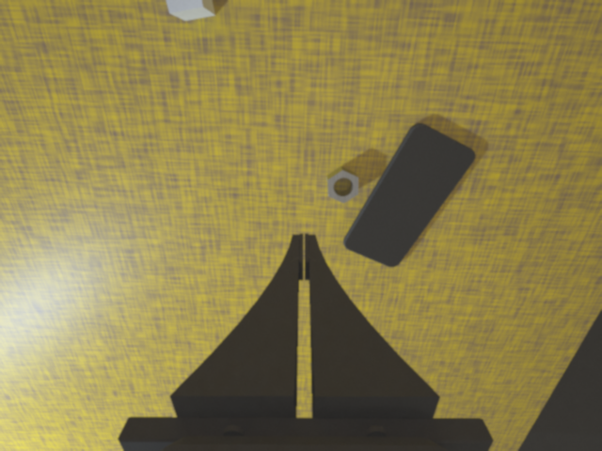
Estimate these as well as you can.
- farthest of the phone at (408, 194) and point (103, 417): point (103, 417)
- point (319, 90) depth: 297 mm
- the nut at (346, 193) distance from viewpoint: 332 mm
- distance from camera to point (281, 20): 272 mm
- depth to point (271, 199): 347 mm
